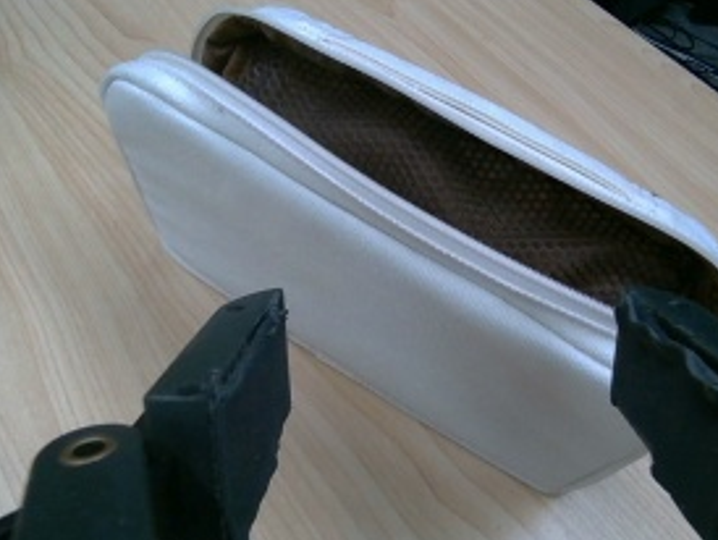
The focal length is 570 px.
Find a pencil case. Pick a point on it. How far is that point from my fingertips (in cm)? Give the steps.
Where the fingertips would meet: at (450, 318), depth: about 11.2 cm
Pencil case: at (347, 184), depth: about 15.0 cm
Forward = object depth - fingertip depth = 15.0 - 11.2 = 3.8 cm
Right of the fingertips: about -2.4 cm
Down from the fingertips: about -3.3 cm
Distance = sqrt(forward^2 + right^2 + down^2) = sqrt(3.8^2 + (-2.4)^2 + (-3.3)^2) = 5.6 cm
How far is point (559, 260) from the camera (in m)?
0.20
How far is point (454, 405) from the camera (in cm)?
20.2
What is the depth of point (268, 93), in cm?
21.3
